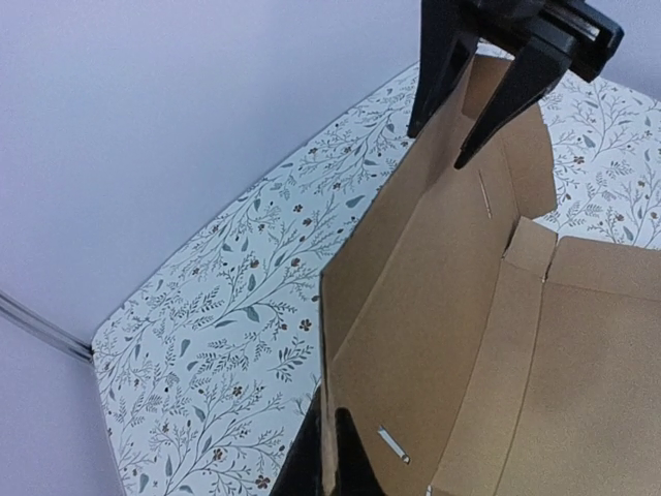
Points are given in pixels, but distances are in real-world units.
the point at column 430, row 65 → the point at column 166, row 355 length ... 21.3 inches
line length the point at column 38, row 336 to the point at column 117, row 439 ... 10.7 inches
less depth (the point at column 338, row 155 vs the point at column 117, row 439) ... The point at column 117, row 439
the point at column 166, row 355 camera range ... 19.9 inches
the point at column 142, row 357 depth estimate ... 20.7 inches
